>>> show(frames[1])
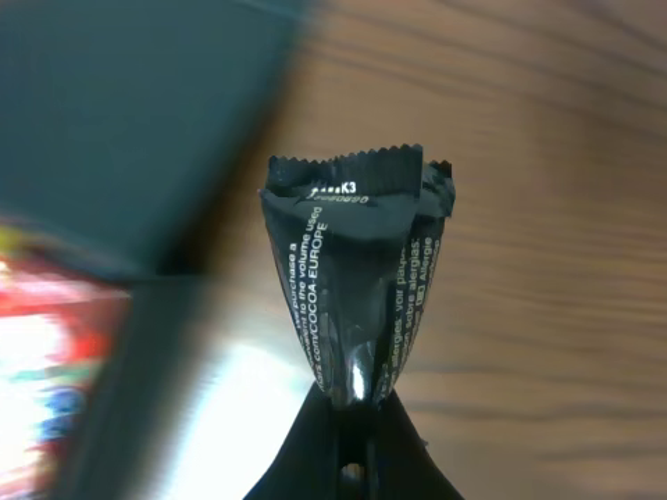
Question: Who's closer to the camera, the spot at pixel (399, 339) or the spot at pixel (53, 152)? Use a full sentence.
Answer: When the spot at pixel (399, 339) and the spot at pixel (53, 152) are compared by distance to the camera, the closer is the spot at pixel (399, 339).

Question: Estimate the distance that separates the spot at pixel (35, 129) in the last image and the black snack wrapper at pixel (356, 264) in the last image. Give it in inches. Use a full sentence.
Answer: Measured in 3D, the distance from the spot at pixel (35, 129) in the last image to the black snack wrapper at pixel (356, 264) in the last image is 9.6 inches.

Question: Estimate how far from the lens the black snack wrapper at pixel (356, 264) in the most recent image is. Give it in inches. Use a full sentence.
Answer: The z-distance from the camera to the black snack wrapper at pixel (356, 264) in the most recent image is 3.1 inches.

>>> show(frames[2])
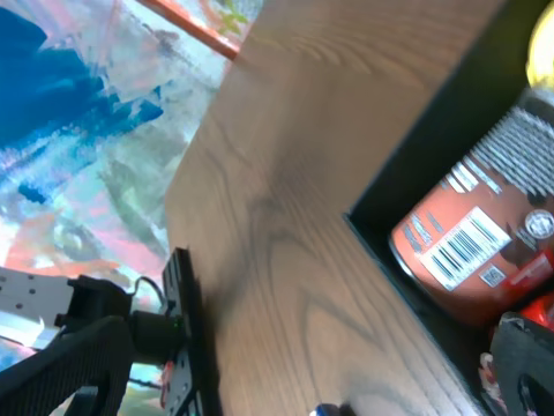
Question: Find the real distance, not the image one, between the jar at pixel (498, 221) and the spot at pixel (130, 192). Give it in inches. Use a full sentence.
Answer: A straight line from the jar at pixel (498, 221) to the spot at pixel (130, 192) would be 38.6 inches long.

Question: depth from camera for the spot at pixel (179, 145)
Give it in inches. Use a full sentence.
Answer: In this image, the depth of the spot at pixel (179, 145) is roughly 38.9 inches.

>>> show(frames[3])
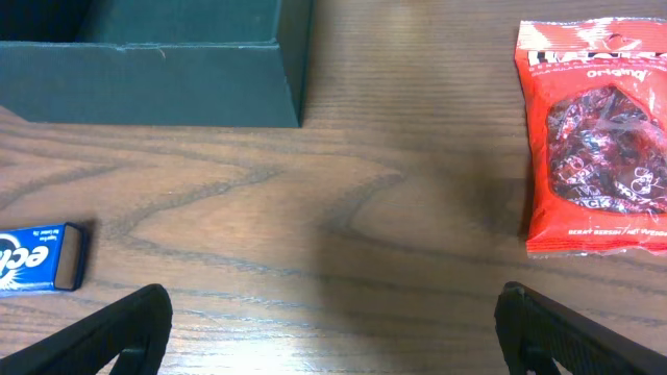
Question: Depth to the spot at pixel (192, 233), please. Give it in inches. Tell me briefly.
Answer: The depth of the spot at pixel (192, 233) is 8.3 inches.

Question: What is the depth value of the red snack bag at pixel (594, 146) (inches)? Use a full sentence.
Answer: The red snack bag at pixel (594, 146) lies at roughly 7.5 inches from the camera.

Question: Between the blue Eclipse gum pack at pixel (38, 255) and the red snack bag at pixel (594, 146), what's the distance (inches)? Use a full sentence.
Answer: The segment joining the blue Eclipse gum pack at pixel (38, 255) and the red snack bag at pixel (594, 146) has a length of 12.6 inches.

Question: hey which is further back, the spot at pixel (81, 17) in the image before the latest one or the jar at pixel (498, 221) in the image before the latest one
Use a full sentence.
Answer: Between the spot at pixel (81, 17) in the image before the latest one and the jar at pixel (498, 221) in the image before the latest one, the more distant from the lens is the spot at pixel (81, 17) in the image before the latest one.

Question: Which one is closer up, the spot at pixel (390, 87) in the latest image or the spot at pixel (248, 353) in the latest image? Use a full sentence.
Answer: Of the spot at pixel (390, 87) in the latest image and the spot at pixel (248, 353) in the latest image, the lower depth value goes to the spot at pixel (248, 353) in the latest image.

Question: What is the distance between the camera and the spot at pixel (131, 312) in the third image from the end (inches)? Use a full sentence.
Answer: The camera depth at the spot at pixel (131, 312) in the third image from the end is 8.7 inches.

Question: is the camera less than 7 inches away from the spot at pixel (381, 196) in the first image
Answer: Yes

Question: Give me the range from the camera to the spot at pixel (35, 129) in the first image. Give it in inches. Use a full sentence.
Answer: The range from the camera to the spot at pixel (35, 129) in the first image is 9.7 inches.

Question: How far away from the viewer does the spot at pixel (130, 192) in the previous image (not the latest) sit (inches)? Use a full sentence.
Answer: From the lens, the spot at pixel (130, 192) in the previous image (not the latest) is about 39.8 inches away.

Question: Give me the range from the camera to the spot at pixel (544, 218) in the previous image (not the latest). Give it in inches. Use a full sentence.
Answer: The range from the camera to the spot at pixel (544, 218) in the previous image (not the latest) is 5.6 inches.

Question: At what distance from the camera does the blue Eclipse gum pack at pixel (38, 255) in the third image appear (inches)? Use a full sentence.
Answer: From where the picture was taken, the blue Eclipse gum pack at pixel (38, 255) in the third image is about 7.3 inches away.

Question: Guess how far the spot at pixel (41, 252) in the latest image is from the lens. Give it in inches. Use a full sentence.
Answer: From where the picture was taken, the spot at pixel (41, 252) in the latest image is about 7.4 inches away.

